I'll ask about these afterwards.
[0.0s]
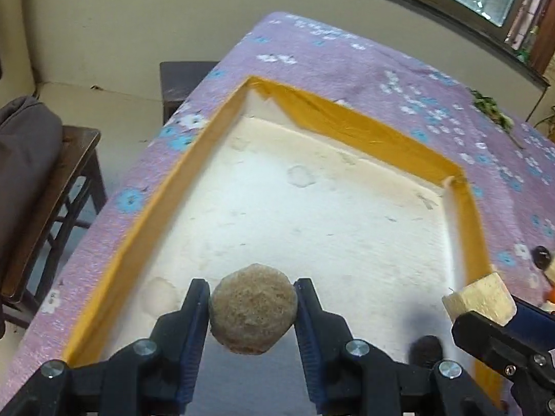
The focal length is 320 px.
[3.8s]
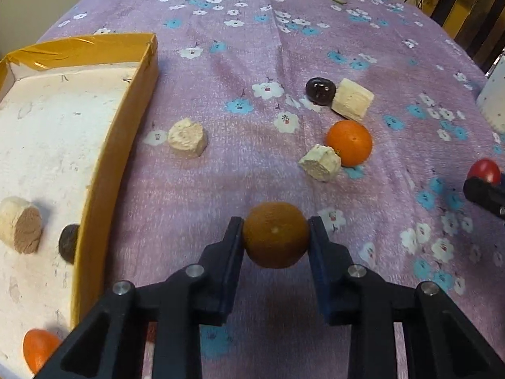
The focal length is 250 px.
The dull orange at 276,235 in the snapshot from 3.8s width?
1.1 in

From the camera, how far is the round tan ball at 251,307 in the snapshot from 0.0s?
3.9 in

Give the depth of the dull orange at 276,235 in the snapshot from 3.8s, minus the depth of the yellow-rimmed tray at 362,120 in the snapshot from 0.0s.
-6.4 in

